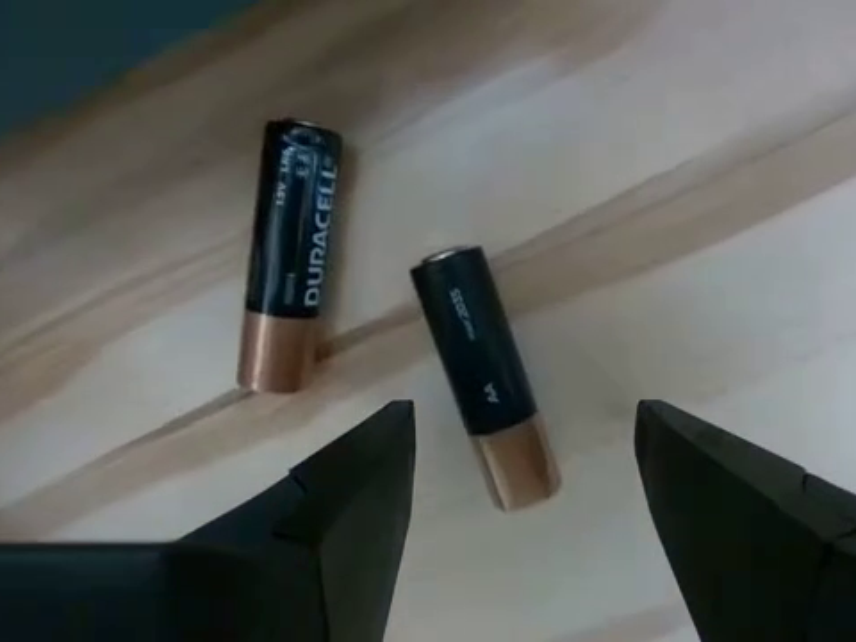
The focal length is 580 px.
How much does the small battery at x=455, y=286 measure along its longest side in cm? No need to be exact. 5 centimetres.
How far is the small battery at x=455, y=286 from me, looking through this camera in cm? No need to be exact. 11 centimetres.
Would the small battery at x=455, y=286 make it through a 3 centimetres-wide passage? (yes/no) Yes.
